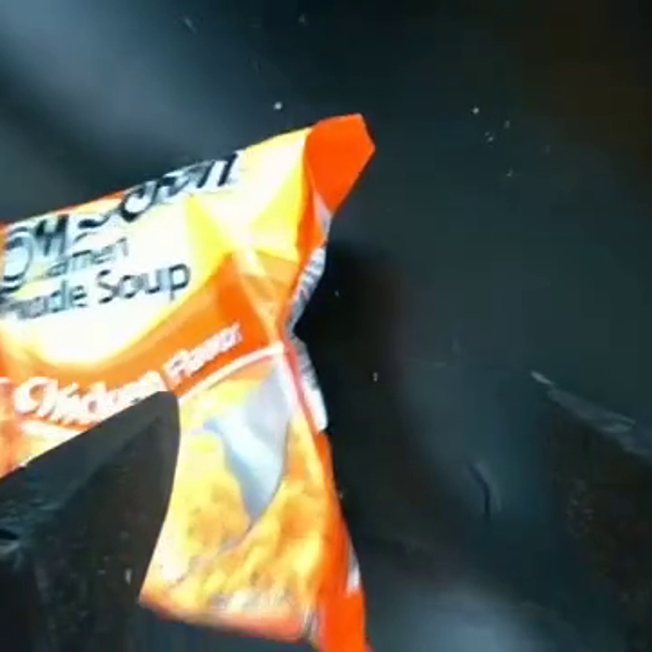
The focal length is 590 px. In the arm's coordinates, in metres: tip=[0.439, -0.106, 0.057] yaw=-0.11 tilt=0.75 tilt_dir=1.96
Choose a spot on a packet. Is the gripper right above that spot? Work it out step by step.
Packet: at (156, 279)
Going straight down, the gripper lands at: (434, 442)
Error right in the image ≈ -0.054 m
Error up in the image ≈ 0.037 m
Image right, in the arm's axes = (cos(yaw), sin(yaw)) = (cos(-0.11), sin(-0.11)) = (0.994, -0.110)
Image up, in the arm's axes = (-sin(yaw), cos(yaw)) = (0.110, 0.994)
Move = error right · image right + error up · image up = -0.054 · (0.994, -0.110) + 0.037 · (0.110, 0.994) = (-0.050, 0.043) m
New position = tip + move = (0.439, -0.106) + (-0.050, 0.043) = (0.389, -0.063) m
Length of the move = √((-0.050)² + 0.043²) = 0.066 m
Lined up (within 0.02 m)? 0.066 ≥ 0.02, so no
